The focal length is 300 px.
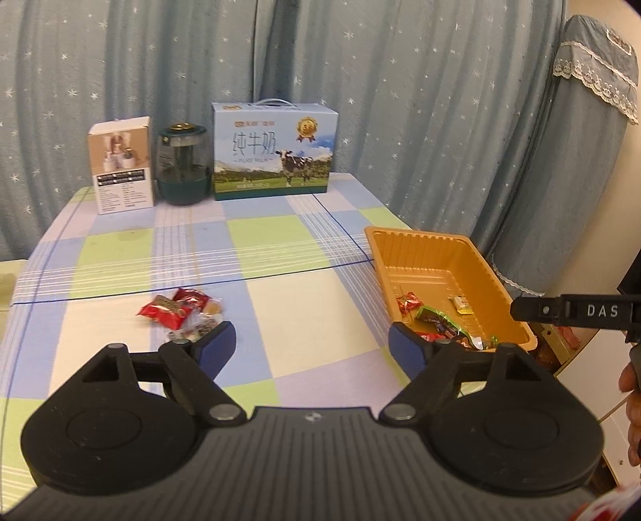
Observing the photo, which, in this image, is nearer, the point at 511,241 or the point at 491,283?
the point at 491,283

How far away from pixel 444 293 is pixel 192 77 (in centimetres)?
80.1

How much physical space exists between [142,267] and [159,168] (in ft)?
0.766

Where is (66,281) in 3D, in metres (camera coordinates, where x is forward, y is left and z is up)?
(0.368, 0.407, -0.046)

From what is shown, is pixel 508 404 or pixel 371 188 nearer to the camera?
pixel 508 404

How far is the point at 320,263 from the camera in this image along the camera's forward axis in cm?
50.4

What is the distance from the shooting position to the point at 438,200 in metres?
1.208

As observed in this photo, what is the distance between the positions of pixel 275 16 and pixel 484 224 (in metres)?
1.299

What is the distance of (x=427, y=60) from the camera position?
804mm

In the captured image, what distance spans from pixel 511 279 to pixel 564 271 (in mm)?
378

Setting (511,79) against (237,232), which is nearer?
(237,232)

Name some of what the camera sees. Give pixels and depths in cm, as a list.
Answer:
- dark green jar (183, 164): 54.6 cm
- white product box (122, 164): 50.1 cm
- blue milk carton (275, 150): 62.0 cm
- orange tray (425, 244): 50.9 cm

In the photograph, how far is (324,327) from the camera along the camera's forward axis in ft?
1.299

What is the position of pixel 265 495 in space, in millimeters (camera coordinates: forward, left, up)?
(37, 8, -40)

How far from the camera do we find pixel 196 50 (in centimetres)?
61.6

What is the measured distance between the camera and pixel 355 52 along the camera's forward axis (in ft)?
2.331

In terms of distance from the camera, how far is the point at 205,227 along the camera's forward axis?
0.545 metres

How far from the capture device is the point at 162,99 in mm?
670
